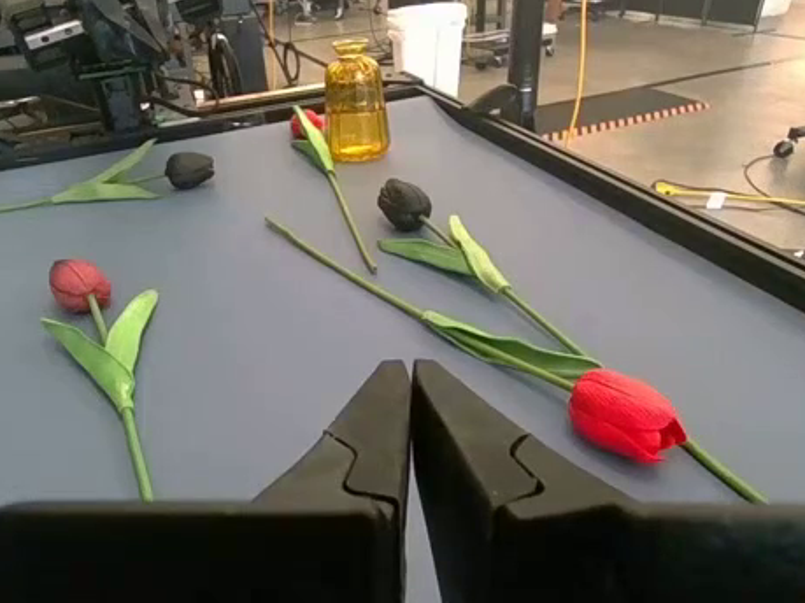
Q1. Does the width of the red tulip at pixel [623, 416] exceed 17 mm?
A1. yep

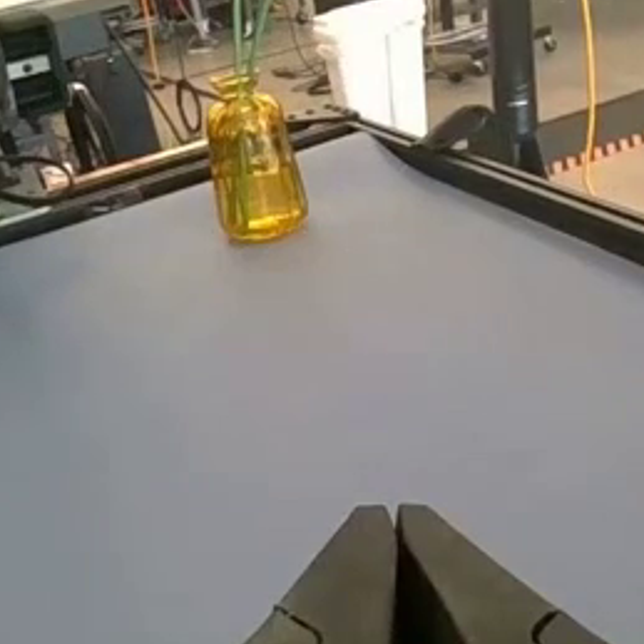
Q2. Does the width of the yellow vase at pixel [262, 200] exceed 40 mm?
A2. yep

